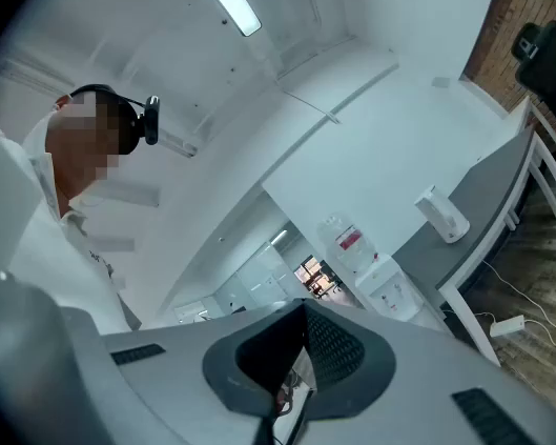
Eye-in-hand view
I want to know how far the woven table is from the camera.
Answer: Not in this picture.
